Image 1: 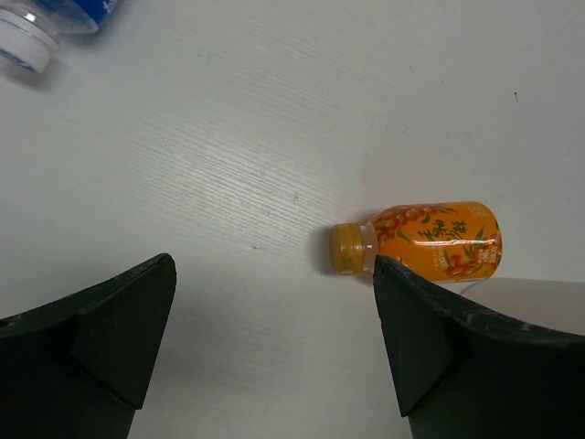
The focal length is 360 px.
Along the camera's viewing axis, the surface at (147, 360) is 12.2 cm out.
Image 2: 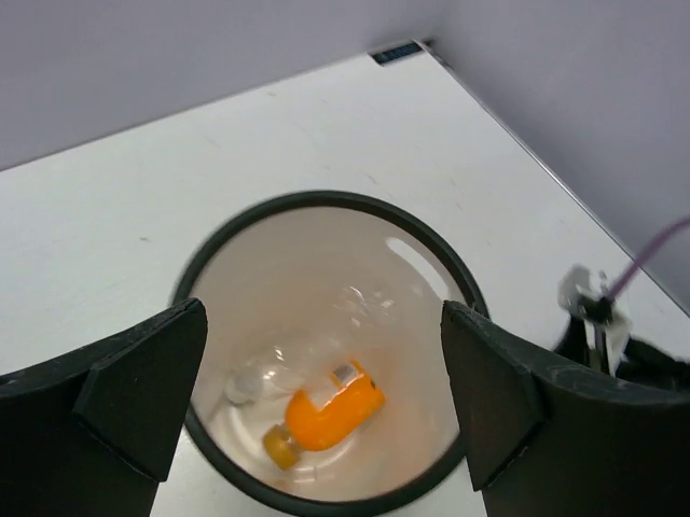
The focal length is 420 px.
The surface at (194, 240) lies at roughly 52.1 cm from the camera.
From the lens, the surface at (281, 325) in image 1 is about 28.3 cm away.
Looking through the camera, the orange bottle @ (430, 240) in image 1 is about 25.2 cm away.
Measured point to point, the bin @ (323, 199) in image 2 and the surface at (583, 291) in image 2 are 21.5 cm apart.
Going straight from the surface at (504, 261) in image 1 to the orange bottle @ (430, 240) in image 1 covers 15.2 cm.
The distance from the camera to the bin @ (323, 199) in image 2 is 28.5 cm.
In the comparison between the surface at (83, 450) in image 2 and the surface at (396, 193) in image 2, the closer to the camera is the surface at (83, 450) in image 2.
